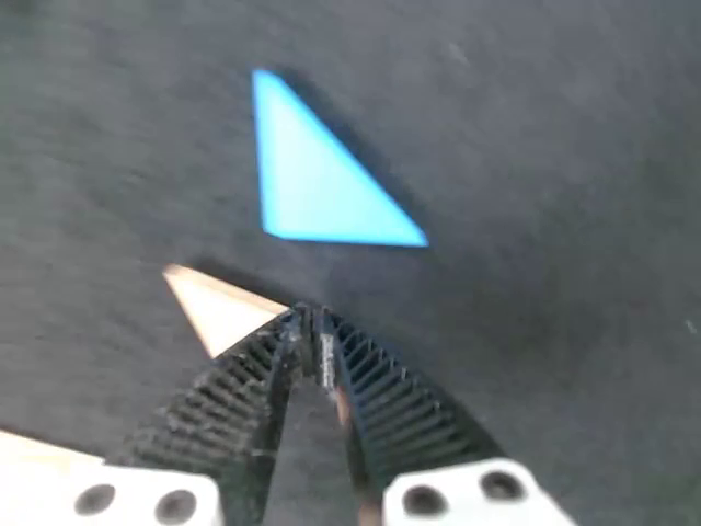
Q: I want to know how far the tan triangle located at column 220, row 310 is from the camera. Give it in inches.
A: It's about 5.1in away.
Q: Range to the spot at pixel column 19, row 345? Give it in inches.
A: I'd estimate 5.4in.
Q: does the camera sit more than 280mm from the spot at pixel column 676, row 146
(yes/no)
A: no
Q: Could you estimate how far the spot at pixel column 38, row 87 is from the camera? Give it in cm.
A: Estimated at 11.4cm.
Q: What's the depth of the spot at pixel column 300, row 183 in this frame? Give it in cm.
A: 11.2cm, roughly.
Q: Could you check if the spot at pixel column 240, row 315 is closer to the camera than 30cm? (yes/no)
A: yes
